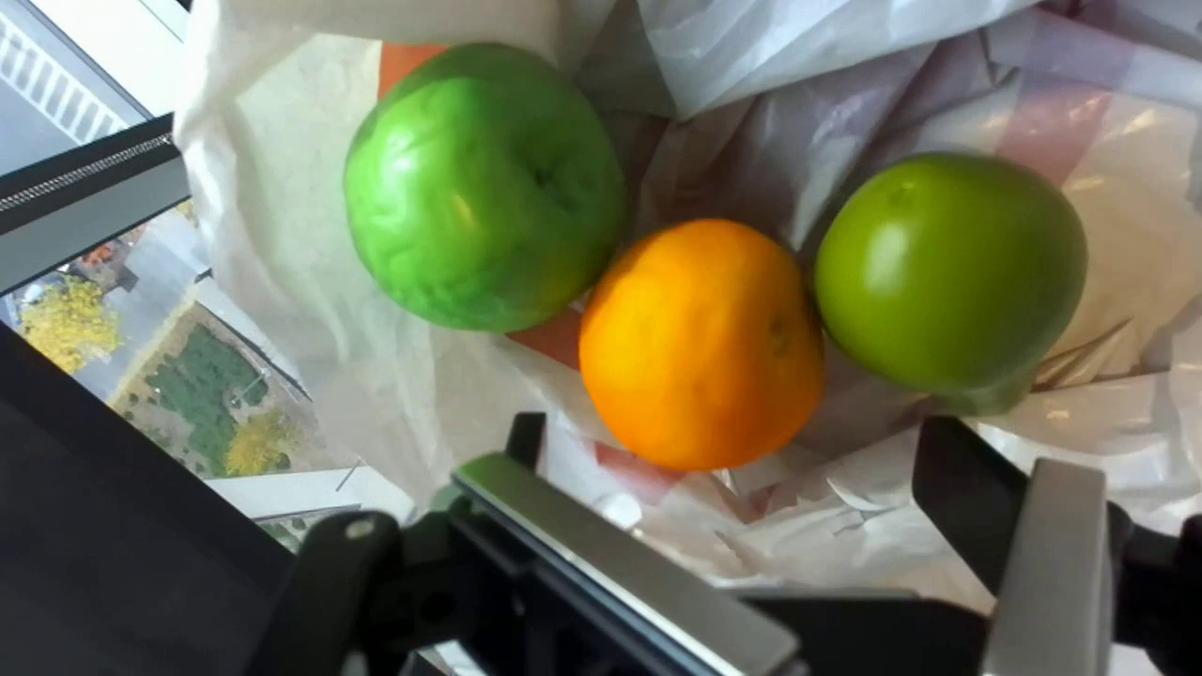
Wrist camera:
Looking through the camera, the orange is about 16.4 cm away.
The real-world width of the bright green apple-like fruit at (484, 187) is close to 6.6 cm.
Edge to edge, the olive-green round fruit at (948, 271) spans 5.9 cm.
